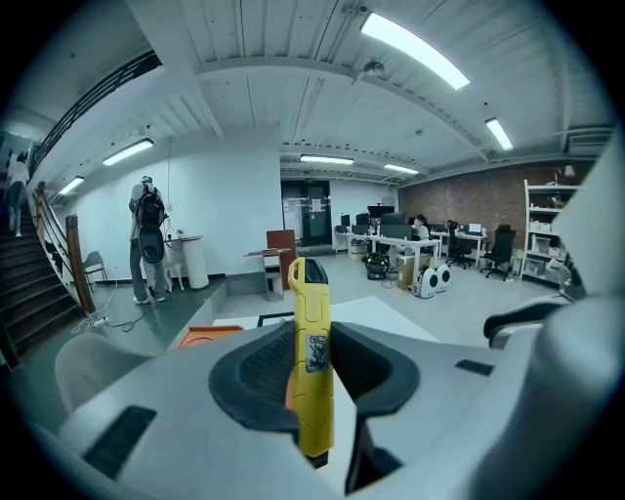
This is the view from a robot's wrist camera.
What's the depth to the yellow utility knife seen at (313, 361)?
=> The camera sees the yellow utility knife seen at (313, 361) at a depth of 0.09 metres.
What's the depth to the spot at pixel (344, 281)?
=> The camera sees the spot at pixel (344, 281) at a depth of 2.77 metres.
What's the depth to the spot at pixel (424, 335)?
=> The camera sees the spot at pixel (424, 335) at a depth of 0.31 metres.
What's the depth to the spot at pixel (364, 286)?
=> The camera sees the spot at pixel (364, 286) at a depth of 2.46 metres.
